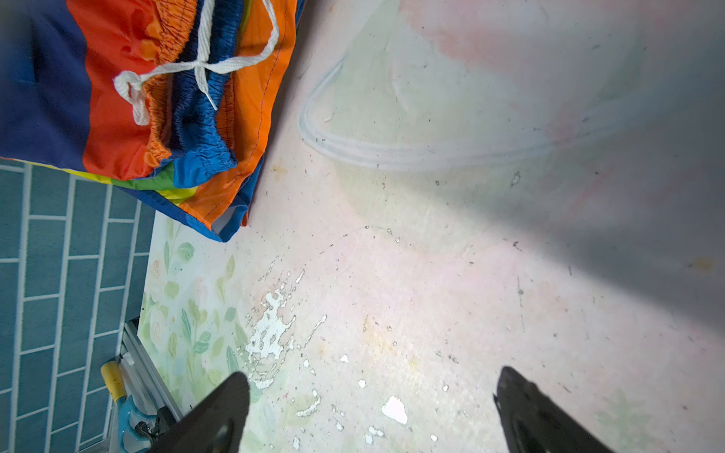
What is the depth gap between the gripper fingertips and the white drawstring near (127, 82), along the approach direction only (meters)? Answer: That'd be 0.161 m.
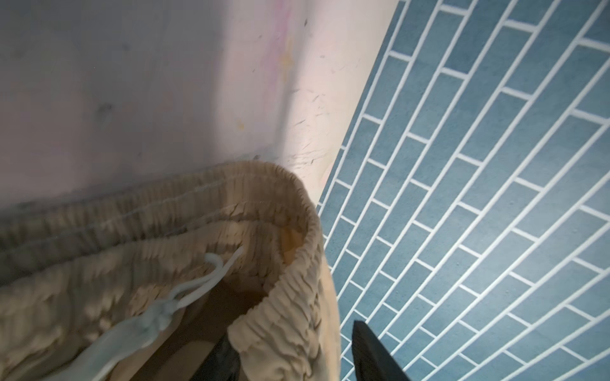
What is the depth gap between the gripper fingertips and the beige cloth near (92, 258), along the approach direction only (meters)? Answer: That'd be 0.005 m.
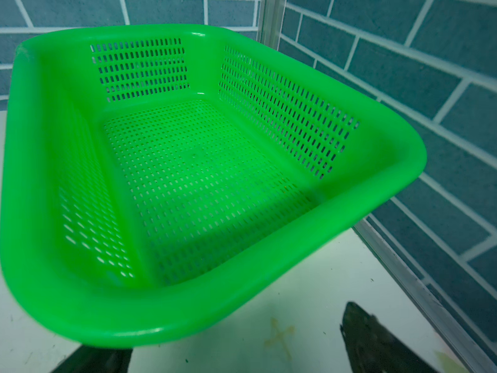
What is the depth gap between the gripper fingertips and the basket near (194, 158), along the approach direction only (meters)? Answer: That'd be 0.189 m.
